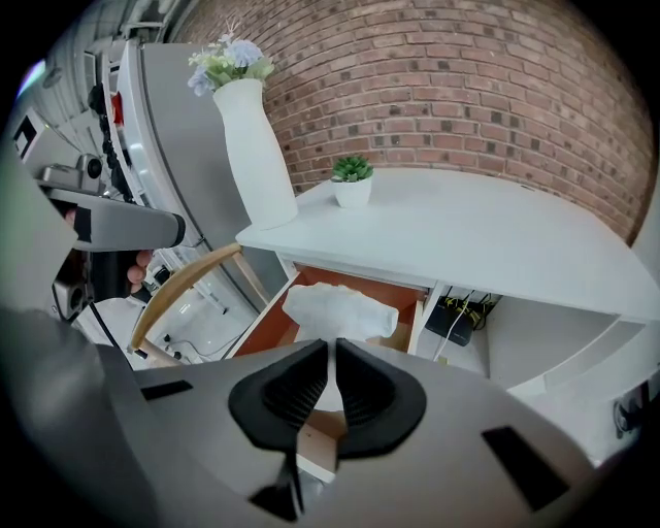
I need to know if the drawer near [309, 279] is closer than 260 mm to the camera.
No
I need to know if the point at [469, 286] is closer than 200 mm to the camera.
Yes
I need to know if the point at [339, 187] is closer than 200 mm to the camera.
No
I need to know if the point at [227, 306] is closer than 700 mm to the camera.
No
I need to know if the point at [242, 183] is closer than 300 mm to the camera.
Yes
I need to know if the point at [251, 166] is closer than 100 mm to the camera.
No
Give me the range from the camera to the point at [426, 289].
Approximately 243 mm
